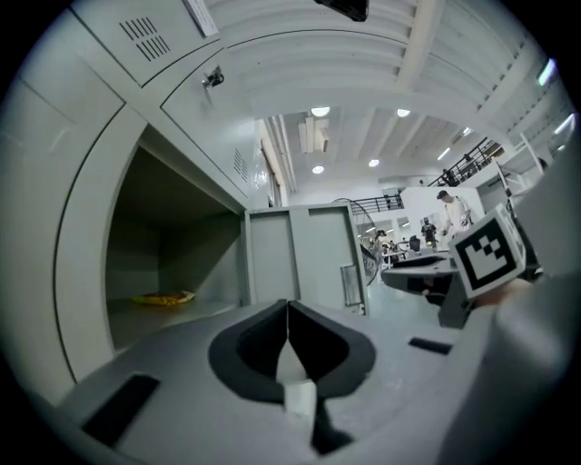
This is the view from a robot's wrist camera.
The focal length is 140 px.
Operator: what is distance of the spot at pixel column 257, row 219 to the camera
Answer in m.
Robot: 0.325
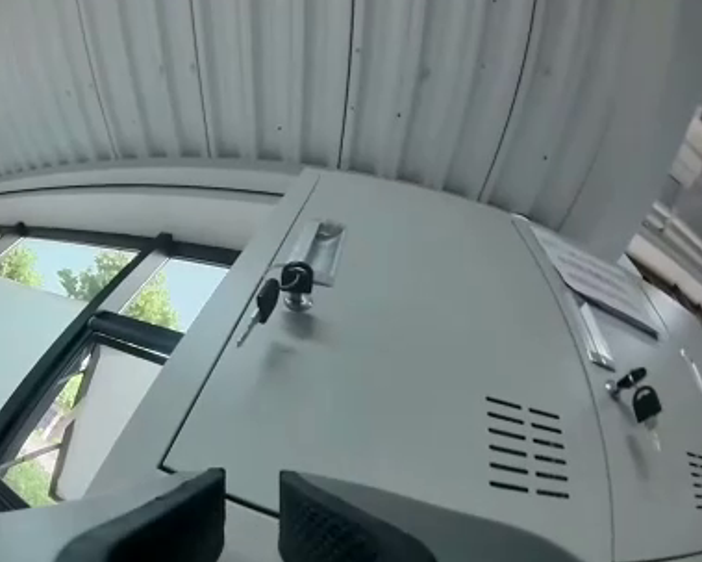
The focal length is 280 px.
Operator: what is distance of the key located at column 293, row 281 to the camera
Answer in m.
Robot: 0.187
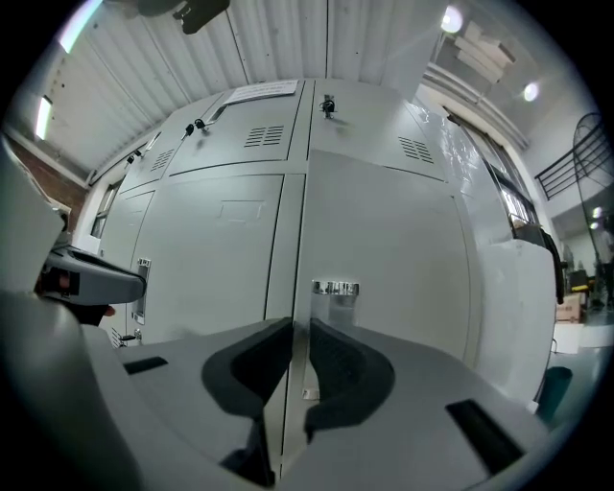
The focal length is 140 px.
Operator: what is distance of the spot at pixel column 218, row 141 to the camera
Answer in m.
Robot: 0.231
